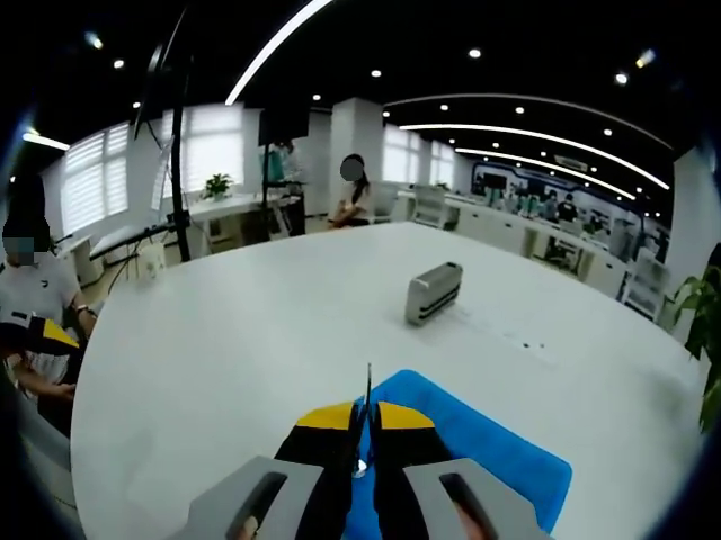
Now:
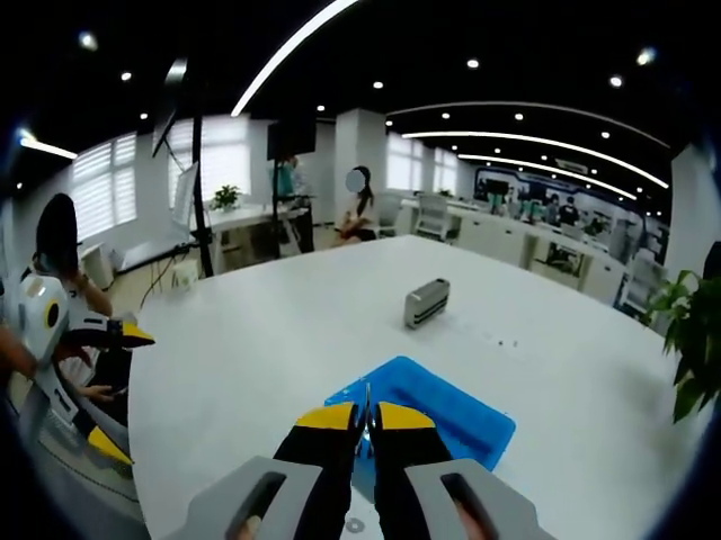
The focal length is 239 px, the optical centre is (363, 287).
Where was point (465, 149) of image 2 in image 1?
[463, 142]
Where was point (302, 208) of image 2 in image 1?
[293, 196]
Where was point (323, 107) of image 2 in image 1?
[319, 96]
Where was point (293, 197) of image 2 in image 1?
[284, 183]
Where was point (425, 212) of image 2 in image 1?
[422, 202]
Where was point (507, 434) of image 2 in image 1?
[559, 478]
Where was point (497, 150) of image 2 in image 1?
[495, 144]
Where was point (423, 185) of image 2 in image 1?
[419, 177]
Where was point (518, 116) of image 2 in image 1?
[519, 110]
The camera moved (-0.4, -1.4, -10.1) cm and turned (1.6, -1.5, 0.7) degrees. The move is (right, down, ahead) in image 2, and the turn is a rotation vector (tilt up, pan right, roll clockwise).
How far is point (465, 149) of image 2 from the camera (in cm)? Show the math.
Same point in image 1: (463, 142)
Lens distortion: too large to triangulate
Depth ≈ 527.2 cm
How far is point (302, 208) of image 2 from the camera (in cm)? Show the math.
Same point in image 1: (293, 196)
Lens distortion: too large to triangulate
Depth ≈ 233.6 cm
